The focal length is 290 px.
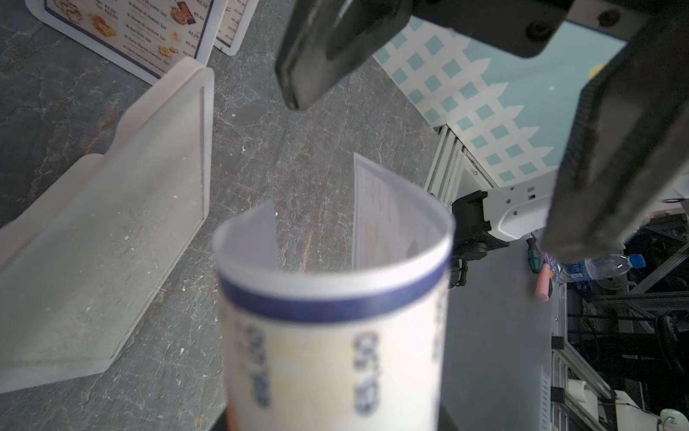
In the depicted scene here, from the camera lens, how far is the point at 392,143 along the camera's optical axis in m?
0.583

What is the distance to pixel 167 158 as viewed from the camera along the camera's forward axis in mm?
163

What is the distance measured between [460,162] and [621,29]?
0.639 metres

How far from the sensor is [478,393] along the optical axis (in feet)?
1.768

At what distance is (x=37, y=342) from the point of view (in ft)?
0.407

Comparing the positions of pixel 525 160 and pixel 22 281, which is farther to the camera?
pixel 525 160

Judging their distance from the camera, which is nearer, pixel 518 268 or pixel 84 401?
pixel 84 401

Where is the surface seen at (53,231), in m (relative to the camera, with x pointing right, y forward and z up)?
(-0.109, 0.102, -0.006)

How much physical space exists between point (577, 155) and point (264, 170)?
0.369 meters

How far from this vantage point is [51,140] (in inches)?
10.69

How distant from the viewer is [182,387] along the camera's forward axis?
28.4 centimetres

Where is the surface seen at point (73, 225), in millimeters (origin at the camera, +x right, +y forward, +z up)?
(-110, 111, -4)

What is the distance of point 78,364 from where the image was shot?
0.181 metres

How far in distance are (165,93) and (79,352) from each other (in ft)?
0.534

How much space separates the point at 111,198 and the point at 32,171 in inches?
9.02

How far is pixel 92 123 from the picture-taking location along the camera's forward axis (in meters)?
0.295

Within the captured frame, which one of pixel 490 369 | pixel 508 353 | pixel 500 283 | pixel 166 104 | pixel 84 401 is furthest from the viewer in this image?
pixel 500 283

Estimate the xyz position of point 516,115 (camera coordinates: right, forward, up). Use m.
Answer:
(0.369, 0.637, 0.203)

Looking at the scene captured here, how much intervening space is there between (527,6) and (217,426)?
152 millimetres

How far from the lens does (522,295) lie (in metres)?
0.719

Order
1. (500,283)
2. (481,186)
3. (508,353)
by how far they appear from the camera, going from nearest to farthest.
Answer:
1. (508,353)
2. (500,283)
3. (481,186)

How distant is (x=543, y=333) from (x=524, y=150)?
1.375ft

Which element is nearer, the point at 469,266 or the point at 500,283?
the point at 469,266
